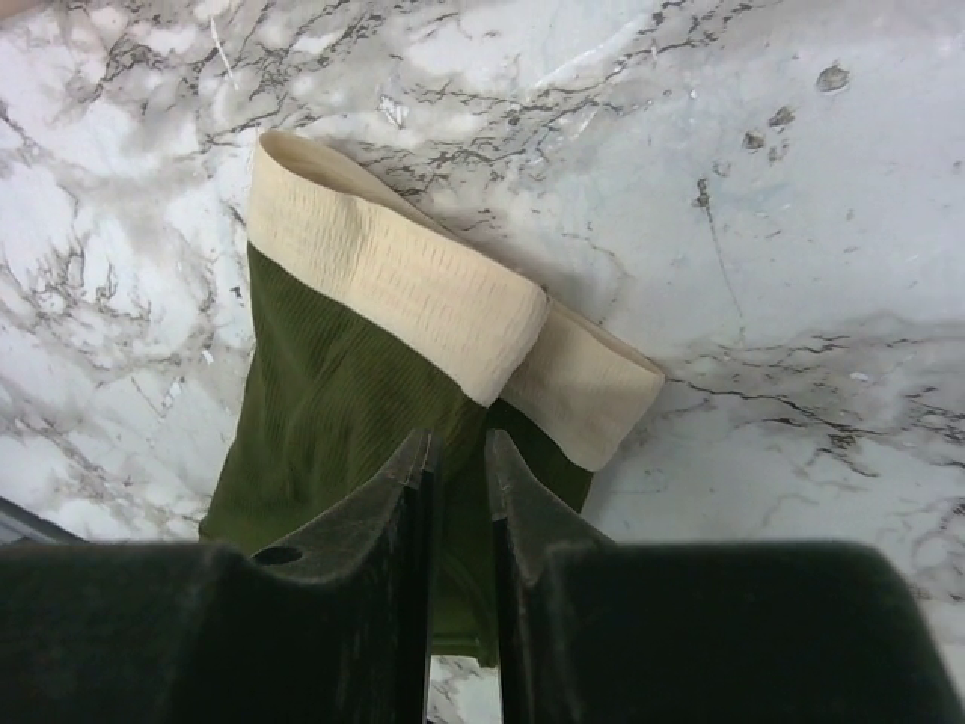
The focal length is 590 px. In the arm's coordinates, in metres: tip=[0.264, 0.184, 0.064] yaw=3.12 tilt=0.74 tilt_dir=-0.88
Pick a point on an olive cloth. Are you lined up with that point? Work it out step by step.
Olive cloth: pixel (394, 331)
Where the gripper would land if lowered vertically: (531, 395)
Error right in the picture: about -0.039 m
Error up in the picture: about 0.019 m
Picture right, in the arm's axes = (cos(yaw), sin(yaw)) = (cos(3.12), sin(3.12)) = (-1.000, 0.022)
Picture up, in the arm's axes = (-sin(yaw), cos(yaw)) = (-0.022, -1.000)
Move = error right * picture right + error up * picture up = -0.039 * (-1.000, 0.022) + 0.019 * (-0.022, -1.000) = (0.039, -0.020) m
Goal = tip + move = (0.264, 0.184) + (0.039, -0.020) = (0.303, 0.164) m
Distance to move = sqrt(0.039^2 + (-0.020)^2) = 0.044 m
Lined up (within 0.02 m)? 0.044 >= 0.02, so no
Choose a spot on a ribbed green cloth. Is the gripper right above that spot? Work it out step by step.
Ribbed green cloth: pixel (336, 391)
Where the gripper would land if lowered vertically: (531, 395)
Error right in the picture: about -0.067 m
Error up in the picture: about -0.006 m
Picture right, in the arm's axes = (cos(yaw), sin(yaw)) = (cos(3.12), sin(3.12)) = (-1.000, 0.022)
Picture up, in the arm's axes = (-sin(yaw), cos(yaw)) = (-0.022, -1.000)
Move = error right * picture right + error up * picture up = -0.067 * (-1.000, 0.022) + (-0.006) * (-0.022, -1.000) = (0.067, 0.005) m
Goal = tip + move = (0.264, 0.184) + (0.067, 0.005) = (0.331, 0.189) m
Distance to move = sqrt(0.067^2 + 0.005^2) = 0.067 m
Lined up (within 0.02 m)? 0.067 >= 0.02, so no
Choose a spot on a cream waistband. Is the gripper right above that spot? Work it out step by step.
Cream waistband: pixel (323, 217)
Where the gripper would land if lowered vertically: (531, 395)
Error right in the picture: about -0.057 m
Error up in the picture: about 0.053 m
Picture right, in the arm's axes = (cos(yaw), sin(yaw)) = (cos(3.12), sin(3.12)) = (-1.000, 0.022)
Picture up, in the arm's axes = (-sin(yaw), cos(yaw)) = (-0.022, -1.000)
Move = error right * picture right + error up * picture up = -0.057 * (-1.000, 0.022) + 0.053 * (-0.022, -1.000) = (0.056, -0.054) m
Goal = tip + move = (0.264, 0.184) + (0.056, -0.054) = (0.320, 0.130) m
Distance to move = sqrt(0.056^2 + (-0.054)^2) = 0.078 m
Lined up (within 0.02 m)? 0.078 >= 0.02, so no
